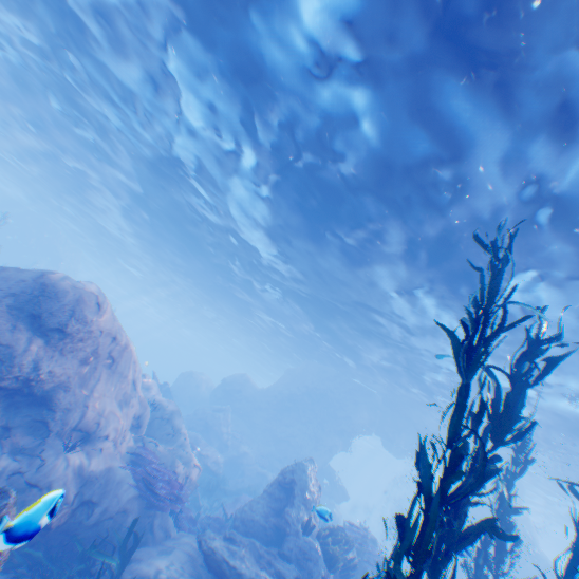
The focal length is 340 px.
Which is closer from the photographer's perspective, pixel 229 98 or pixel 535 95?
pixel 535 95

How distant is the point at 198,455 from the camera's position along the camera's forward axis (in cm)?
2025

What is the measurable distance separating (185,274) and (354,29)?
25.8 m

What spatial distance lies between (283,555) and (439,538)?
8.27 meters

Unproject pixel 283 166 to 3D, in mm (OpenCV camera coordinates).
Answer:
(-179, -4479, 12712)

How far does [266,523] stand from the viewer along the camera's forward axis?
11.4 meters

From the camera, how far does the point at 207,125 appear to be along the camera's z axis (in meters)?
13.2

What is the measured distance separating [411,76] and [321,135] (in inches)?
129

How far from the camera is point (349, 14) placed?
303 inches

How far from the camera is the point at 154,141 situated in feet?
52.4

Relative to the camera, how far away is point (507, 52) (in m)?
6.68

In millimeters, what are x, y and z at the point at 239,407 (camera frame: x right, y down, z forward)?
(-4452, 10673, 30075)

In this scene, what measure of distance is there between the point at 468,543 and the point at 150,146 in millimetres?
18182

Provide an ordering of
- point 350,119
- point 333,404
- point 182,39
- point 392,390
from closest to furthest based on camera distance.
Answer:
point 350,119
point 182,39
point 392,390
point 333,404

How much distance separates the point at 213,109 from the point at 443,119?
7.82 m

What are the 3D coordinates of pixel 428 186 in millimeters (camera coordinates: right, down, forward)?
(4132, -3018, 10017)

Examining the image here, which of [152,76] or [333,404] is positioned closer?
[152,76]

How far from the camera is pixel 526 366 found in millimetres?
4618

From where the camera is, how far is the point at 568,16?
586 centimetres

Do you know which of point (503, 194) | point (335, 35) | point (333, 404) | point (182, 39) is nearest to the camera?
point (335, 35)

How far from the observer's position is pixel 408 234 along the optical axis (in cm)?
1200

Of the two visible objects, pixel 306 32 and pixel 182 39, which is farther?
pixel 182 39

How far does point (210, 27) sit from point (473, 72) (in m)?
7.09
